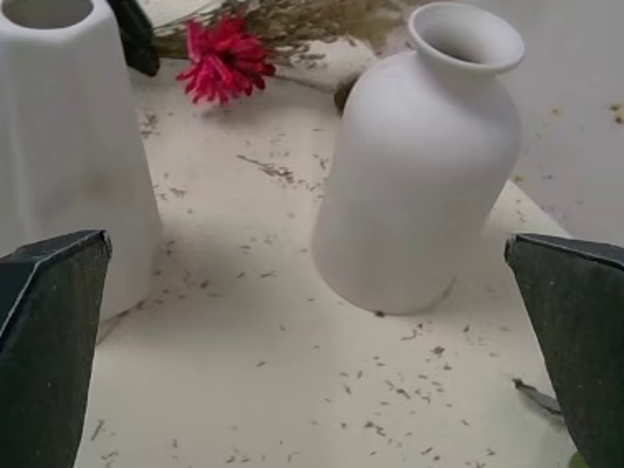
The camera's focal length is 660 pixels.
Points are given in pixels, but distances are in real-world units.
As the crow flies, pixel 331,105 to pixel 568,268 is 35.4 centimetres.
Looking at pixel 80,143 and pixel 93,262, the camera sits closer to pixel 93,262.
Between pixel 116,139 and pixel 126,344, the one lying at greater depth is pixel 126,344.
The z-distance from the camera to pixel 331,105 is 43.2 centimetres.
Pixel 593,372 is at a depth of 8.5 centimetres.
